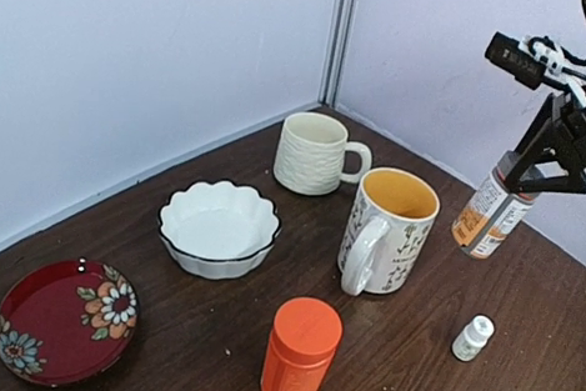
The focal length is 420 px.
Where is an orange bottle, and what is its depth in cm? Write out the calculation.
Pixel: (306, 329)
Edge pixels: (268, 346), (330, 362)
Apparent size = sqrt((330 - 268)^2 + (362 - 346)^2) = 64 px
Physical size: about 4.8 cm
Depth = focal length * physical size / apparent size = 420 * 4.8 / 64 = 31.5 cm
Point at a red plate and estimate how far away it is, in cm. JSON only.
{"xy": [65, 322], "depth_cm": 40.4}
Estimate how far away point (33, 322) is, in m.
0.398
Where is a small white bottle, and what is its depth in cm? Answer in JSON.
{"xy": [476, 334], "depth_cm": 38.5}
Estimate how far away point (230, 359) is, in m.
0.402
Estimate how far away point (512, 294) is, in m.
0.485
